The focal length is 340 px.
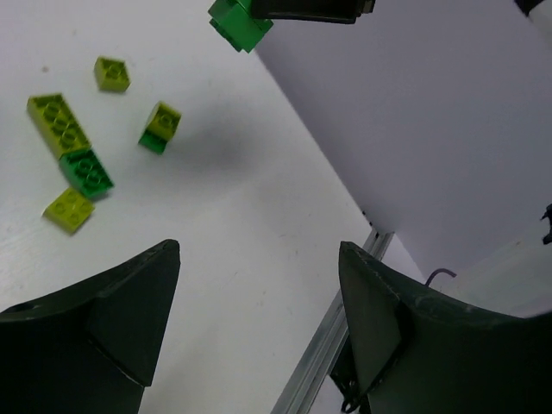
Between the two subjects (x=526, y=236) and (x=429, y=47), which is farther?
(x=429, y=47)

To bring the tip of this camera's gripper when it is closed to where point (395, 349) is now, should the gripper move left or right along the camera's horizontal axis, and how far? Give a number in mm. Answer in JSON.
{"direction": "right", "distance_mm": 36}

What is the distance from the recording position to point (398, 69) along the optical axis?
23.93 inches

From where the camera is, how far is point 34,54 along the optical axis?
372 millimetres

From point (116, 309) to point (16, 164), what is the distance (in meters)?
0.318

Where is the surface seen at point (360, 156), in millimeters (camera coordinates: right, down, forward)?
(194, -115, 726)

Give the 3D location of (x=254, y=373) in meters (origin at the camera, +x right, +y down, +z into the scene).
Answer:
(-0.018, 0.204, 0.420)

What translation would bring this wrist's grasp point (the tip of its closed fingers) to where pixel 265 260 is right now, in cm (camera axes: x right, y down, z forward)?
(-0.1, 5.6, 34.4)

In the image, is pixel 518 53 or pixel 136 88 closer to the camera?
pixel 136 88

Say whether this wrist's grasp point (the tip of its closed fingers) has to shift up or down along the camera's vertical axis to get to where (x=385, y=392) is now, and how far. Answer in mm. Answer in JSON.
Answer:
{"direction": "down", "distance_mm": 31}

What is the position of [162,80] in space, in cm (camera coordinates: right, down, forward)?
(-15.2, -18.4, 47.9)

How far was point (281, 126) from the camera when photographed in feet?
2.073

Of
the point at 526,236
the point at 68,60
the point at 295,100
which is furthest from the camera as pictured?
the point at 295,100

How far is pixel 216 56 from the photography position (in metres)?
0.578

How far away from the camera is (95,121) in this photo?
0.392m

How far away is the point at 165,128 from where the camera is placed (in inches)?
16.61

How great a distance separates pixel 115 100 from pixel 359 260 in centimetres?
40.5

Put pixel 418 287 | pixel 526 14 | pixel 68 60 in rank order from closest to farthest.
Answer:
pixel 418 287
pixel 526 14
pixel 68 60

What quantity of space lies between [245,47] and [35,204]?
24.9 centimetres

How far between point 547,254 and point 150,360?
1.269 ft

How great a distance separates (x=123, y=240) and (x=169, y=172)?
0.110 m

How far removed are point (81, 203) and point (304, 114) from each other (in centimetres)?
52.5

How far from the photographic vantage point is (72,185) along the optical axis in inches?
13.68

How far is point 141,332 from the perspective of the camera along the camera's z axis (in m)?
0.108

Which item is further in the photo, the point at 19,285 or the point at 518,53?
the point at 518,53

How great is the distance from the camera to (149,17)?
0.504 meters

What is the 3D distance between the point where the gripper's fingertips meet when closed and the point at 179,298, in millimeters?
272
